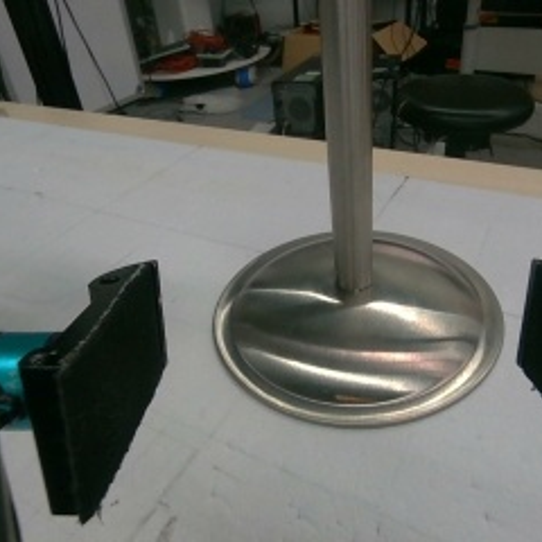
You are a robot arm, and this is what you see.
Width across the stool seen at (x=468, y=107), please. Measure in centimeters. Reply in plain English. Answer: My estimate is 28.0 cm.
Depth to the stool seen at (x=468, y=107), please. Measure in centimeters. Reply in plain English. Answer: I'd say 106.6 cm.
